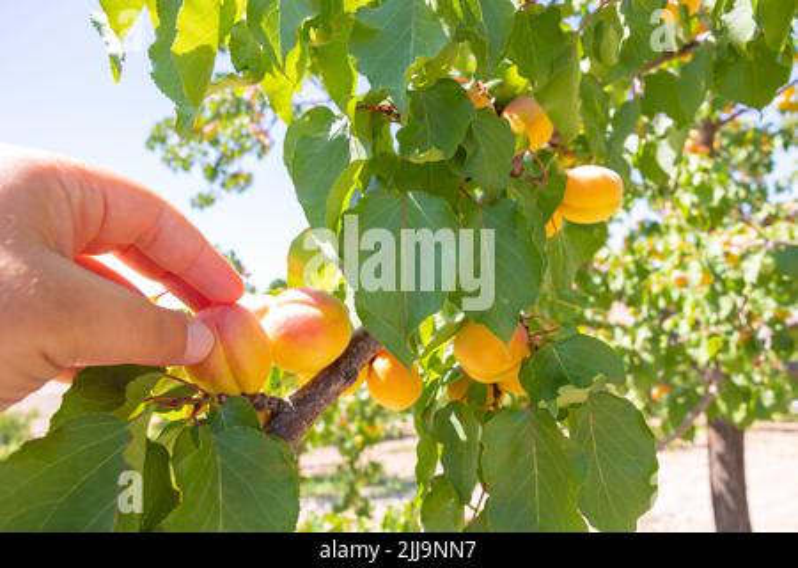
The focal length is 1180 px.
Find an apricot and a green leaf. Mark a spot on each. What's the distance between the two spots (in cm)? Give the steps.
Apricot: pixel (307, 331), depth ≈ 62.3 cm
Green leaf: pixel (399, 263), depth ≈ 55.6 cm
Difference across the image ≈ 6.0 cm
Depth difference = 62.3 - 55.6 = 6.7 cm
Straight-line distance = √(difference across the image² + depth difference²) = √(6.0² + 6.7²) = 9.0 cm
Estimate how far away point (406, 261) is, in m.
0.56
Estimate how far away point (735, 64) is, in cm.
83.0
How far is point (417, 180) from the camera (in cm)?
61.6
